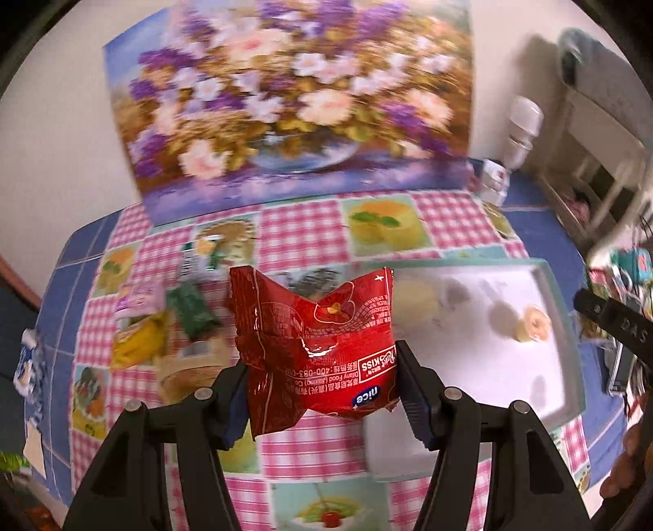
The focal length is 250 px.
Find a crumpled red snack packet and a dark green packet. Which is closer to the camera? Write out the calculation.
Crumpled red snack packet: at (314, 347), depth: about 8.4 cm
Dark green packet: at (192, 313), depth: about 27.5 cm
Depths: 8.4 < 27.5
Answer: crumpled red snack packet
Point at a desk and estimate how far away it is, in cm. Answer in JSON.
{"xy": [302, 233], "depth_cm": 35.9}
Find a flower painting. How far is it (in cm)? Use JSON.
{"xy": [286, 102], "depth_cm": 29.1}
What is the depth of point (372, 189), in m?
0.396
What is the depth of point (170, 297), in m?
0.285
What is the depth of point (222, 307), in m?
0.305
